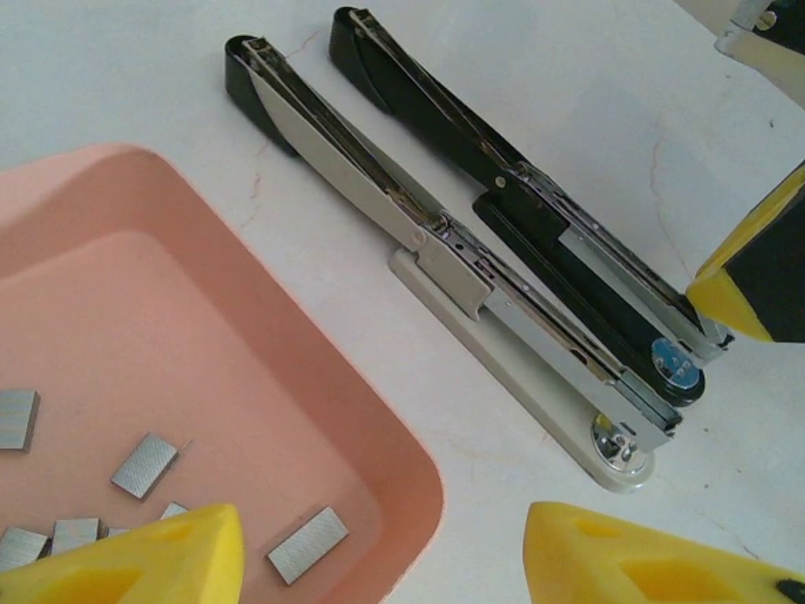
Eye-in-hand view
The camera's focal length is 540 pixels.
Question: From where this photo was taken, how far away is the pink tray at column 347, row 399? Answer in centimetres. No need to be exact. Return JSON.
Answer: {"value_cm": 19}

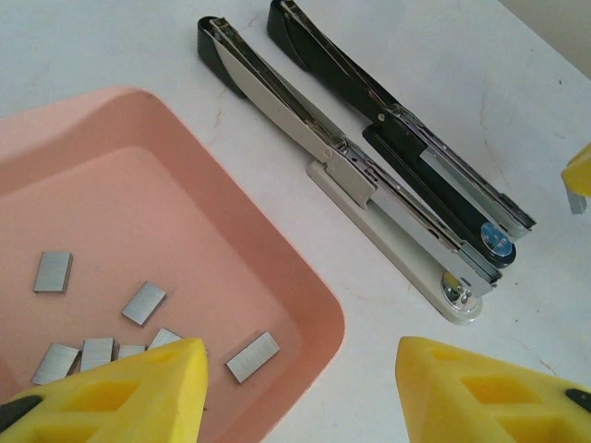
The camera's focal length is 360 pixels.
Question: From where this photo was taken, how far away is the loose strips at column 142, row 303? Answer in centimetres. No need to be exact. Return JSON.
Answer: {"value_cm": 18}

